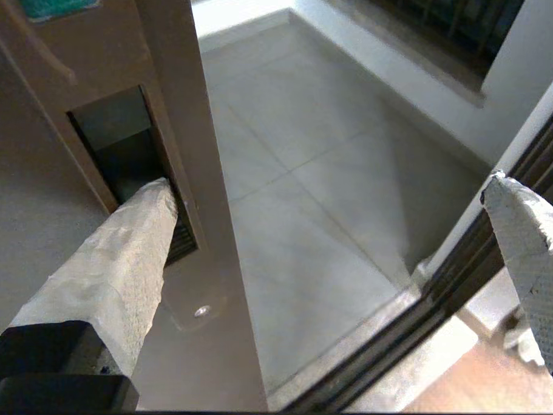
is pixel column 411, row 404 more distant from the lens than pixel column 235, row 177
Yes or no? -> No.
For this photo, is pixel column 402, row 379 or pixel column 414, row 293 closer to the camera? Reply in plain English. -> Pretty sure it's pixel column 402, row 379.
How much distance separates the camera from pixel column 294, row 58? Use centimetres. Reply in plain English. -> 193cm.
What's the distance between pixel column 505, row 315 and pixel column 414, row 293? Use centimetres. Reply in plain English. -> The distance is about 29cm.
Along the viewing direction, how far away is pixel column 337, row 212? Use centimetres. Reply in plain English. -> Somewhere near 147cm.
